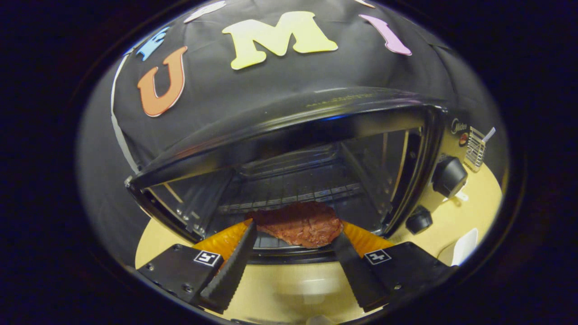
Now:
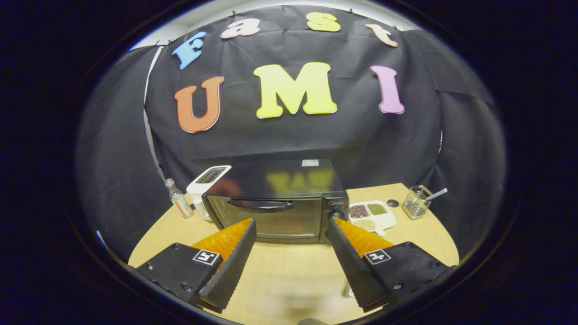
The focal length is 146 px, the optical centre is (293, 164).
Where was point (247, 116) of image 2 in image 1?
[219, 72]
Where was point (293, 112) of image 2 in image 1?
[281, 53]
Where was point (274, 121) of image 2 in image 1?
[257, 69]
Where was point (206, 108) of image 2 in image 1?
[169, 81]
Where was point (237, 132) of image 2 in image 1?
[210, 95]
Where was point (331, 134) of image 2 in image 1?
[340, 74]
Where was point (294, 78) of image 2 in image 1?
[273, 25]
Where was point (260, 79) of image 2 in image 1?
[231, 34]
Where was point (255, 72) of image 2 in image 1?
[224, 31]
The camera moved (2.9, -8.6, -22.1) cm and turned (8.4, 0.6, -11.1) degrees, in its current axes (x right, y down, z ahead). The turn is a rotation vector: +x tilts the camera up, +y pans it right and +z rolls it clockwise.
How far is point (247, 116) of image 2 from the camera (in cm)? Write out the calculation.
In image 1: (219, 72)
Lens distortion: too large to triangulate
Depth ≈ 60.2 cm
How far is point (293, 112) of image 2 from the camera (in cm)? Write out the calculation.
In image 1: (281, 53)
Lens distortion: too large to triangulate
Depth ≈ 59.9 cm
